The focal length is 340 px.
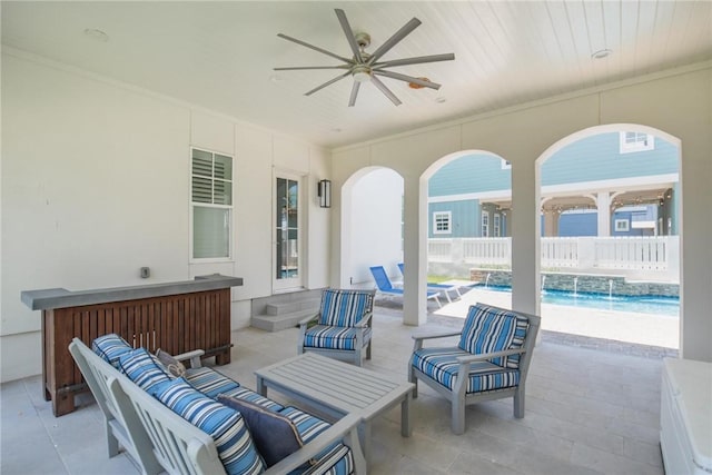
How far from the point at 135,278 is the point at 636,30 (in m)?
6.22

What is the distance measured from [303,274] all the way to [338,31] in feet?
15.4

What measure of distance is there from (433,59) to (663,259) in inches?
397

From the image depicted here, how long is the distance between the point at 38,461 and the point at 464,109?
5.88 meters

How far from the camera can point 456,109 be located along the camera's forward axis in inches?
203

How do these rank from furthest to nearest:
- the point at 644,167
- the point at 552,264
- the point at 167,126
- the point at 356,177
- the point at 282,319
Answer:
1. the point at 552,264
2. the point at 644,167
3. the point at 356,177
4. the point at 282,319
5. the point at 167,126

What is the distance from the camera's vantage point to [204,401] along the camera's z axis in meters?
1.36

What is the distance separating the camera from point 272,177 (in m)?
6.23

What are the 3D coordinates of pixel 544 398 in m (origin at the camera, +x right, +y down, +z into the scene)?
(1.82, 1.55, 3.28)

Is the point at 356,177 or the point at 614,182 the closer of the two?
the point at 356,177

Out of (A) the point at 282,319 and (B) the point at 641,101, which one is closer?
(B) the point at 641,101

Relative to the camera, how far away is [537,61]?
3752mm

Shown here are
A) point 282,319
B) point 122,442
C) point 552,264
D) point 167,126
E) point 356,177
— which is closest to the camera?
point 122,442

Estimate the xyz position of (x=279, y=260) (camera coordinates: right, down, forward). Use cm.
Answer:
(-145, 45, 649)

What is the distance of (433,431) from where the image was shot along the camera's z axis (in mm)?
2701

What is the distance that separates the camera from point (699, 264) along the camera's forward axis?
3760 millimetres

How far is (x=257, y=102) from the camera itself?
16.1ft

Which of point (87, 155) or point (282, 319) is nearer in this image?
point (87, 155)

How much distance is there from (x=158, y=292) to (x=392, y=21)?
345cm

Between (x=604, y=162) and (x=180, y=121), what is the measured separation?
10.8 metres

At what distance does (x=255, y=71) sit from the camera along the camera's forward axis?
157 inches

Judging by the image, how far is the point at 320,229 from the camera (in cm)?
717

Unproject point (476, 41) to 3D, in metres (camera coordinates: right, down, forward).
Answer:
(1.19, -1.93, 3.37)
